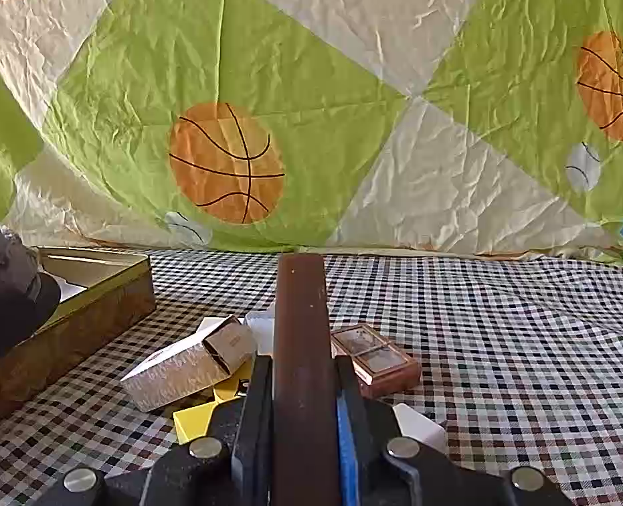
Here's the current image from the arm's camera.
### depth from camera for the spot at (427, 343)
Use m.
0.319

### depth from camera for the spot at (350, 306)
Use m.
0.390

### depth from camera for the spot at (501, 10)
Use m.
0.427

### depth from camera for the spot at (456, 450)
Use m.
0.197

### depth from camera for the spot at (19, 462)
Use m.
0.164

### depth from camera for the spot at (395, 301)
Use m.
0.404

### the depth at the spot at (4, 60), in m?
0.477

